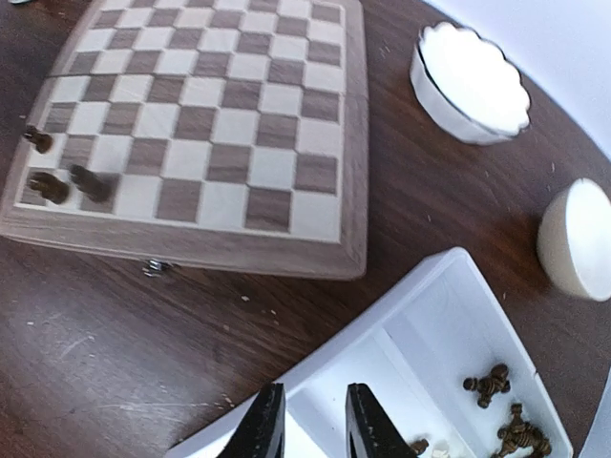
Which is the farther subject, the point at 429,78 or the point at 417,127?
the point at 417,127

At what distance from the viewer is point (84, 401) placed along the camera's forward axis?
178mm

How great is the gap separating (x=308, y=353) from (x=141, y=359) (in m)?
0.121

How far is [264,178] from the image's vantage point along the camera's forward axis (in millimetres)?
218

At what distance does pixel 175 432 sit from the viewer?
0.187 m

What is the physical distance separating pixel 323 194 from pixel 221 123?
9.0cm

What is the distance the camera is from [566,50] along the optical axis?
302 millimetres

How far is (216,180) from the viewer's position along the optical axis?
0.694 ft

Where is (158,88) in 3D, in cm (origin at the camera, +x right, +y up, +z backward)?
(-11.8, 10.8, -21.9)

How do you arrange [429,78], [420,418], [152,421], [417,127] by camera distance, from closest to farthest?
[152,421], [420,418], [429,78], [417,127]

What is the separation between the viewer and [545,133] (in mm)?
330

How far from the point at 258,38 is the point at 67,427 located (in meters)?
0.359

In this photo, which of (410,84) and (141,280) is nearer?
(141,280)

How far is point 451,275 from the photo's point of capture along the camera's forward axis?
239mm

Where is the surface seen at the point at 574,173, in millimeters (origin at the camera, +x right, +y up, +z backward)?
(350, 71, -327)

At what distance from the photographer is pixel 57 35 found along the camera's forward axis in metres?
0.241

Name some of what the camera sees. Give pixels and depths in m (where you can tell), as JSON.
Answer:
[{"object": "white scalloped bowl", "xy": [470, 80], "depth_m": 0.306}, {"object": "small white cup", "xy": [575, 239]}]

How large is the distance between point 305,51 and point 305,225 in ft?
0.507
